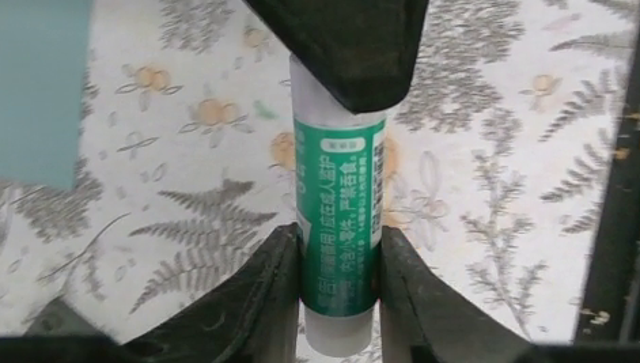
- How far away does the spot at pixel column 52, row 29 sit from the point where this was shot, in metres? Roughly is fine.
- It's roughly 0.29 m from the lens.
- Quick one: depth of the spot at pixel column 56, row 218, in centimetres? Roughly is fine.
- Somewhere near 31 cm.
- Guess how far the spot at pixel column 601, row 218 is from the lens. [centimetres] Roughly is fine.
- The depth is 28 cm.
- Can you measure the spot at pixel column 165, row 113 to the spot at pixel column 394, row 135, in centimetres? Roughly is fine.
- Close to 12 cm.
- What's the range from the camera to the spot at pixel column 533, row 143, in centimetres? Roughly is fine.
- Roughly 28 cm from the viewpoint.
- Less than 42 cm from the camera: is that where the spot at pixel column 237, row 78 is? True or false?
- True
